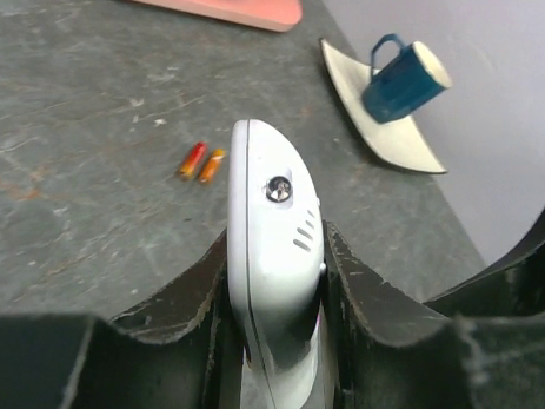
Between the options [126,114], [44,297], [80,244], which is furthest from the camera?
[126,114]

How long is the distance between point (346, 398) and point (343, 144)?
0.537 metres

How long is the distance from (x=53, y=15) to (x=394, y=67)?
444mm

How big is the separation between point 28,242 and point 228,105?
25.3cm

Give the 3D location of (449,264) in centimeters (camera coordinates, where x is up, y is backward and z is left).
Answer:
(-8.2, -62.9, -24.3)

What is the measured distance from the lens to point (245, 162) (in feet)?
0.319

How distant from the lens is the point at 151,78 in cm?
41.3

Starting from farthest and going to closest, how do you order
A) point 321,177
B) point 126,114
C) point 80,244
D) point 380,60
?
point 380,60 → point 321,177 → point 126,114 → point 80,244

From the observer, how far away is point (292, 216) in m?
0.094

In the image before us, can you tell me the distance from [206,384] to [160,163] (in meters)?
0.314

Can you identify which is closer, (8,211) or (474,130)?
(8,211)

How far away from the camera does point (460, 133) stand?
748 millimetres

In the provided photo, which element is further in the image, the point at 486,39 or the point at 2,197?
the point at 486,39

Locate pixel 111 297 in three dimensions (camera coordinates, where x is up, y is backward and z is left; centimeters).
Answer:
(-5.7, -29.0, 9.9)

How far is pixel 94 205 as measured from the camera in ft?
1.028

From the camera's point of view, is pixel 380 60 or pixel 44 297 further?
pixel 380 60

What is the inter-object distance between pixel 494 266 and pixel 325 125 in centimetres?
36.7

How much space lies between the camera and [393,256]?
541 mm

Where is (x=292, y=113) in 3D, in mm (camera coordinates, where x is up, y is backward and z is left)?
(110, -551, -24)

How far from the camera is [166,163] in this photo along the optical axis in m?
0.375

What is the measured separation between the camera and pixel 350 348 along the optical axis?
74 mm

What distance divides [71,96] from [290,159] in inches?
11.72

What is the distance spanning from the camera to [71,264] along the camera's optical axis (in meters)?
0.284
